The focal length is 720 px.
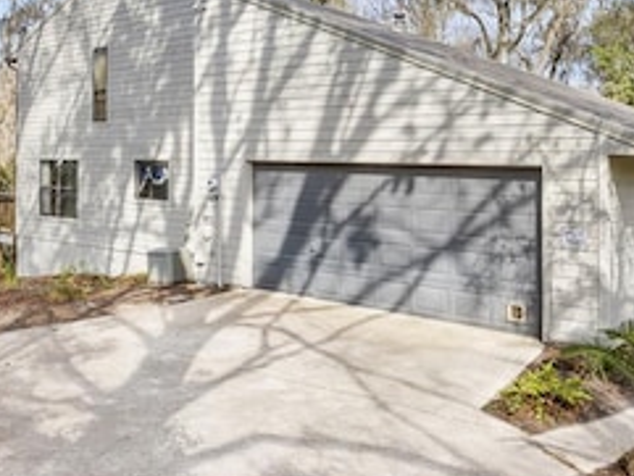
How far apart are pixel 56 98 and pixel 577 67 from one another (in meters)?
16.0

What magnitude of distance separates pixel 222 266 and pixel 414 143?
3594 millimetres

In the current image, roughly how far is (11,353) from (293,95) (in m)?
4.87

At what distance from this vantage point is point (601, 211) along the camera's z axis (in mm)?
7431

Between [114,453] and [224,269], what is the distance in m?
6.02

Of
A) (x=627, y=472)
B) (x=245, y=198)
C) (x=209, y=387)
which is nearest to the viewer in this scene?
(x=627, y=472)

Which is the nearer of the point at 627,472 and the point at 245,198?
the point at 627,472

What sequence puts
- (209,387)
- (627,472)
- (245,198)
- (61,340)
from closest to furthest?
(627,472), (209,387), (61,340), (245,198)

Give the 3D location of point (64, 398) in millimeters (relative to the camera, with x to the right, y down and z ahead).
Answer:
(-2039, 1269, 5720)

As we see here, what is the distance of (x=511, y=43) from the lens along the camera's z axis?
67.6 ft

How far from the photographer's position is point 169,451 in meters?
4.70

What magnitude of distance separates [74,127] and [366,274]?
6632 millimetres

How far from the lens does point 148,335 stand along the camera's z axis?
308 inches

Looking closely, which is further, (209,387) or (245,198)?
(245,198)

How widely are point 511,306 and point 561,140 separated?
1.86 m

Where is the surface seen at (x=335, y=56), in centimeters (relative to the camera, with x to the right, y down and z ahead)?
(21, -237, 925)

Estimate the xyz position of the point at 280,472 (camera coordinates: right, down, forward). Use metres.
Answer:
(-0.24, 1.39, 4.44)

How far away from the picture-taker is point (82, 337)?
7669mm

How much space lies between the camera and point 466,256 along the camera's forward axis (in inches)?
332

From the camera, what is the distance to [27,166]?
13883 mm

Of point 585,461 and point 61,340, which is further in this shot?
point 61,340

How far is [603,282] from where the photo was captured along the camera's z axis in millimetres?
7492

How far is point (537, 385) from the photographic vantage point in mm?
5998
